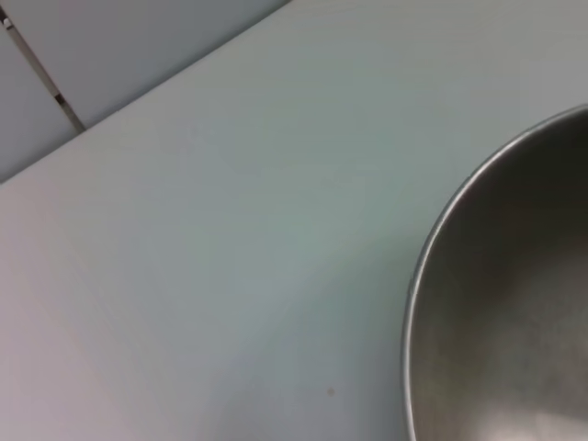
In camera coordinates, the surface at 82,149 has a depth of 33.5 centimetres.
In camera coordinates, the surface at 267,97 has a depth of 33.2 centimetres.
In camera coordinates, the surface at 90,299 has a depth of 29.5 centimetres.
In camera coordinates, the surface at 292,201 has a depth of 30.0 centimetres.
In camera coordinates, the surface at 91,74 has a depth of 31.7 centimetres.
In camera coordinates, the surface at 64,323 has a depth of 28.4 centimetres.
